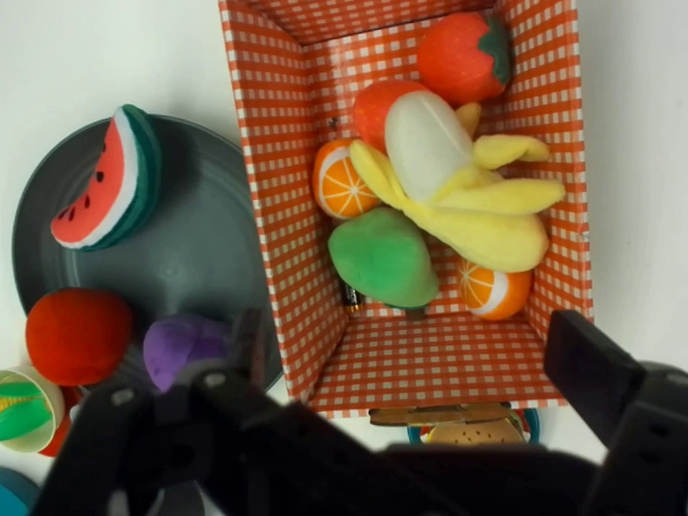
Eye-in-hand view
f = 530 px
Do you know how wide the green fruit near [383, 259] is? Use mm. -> 58 millimeters
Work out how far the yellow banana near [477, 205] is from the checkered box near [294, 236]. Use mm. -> 120 millimeters
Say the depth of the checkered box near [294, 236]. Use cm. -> 35.0 centimeters
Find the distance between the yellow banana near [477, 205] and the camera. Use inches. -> 11.1 inches
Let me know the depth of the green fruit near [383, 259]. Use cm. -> 33.3 centimeters
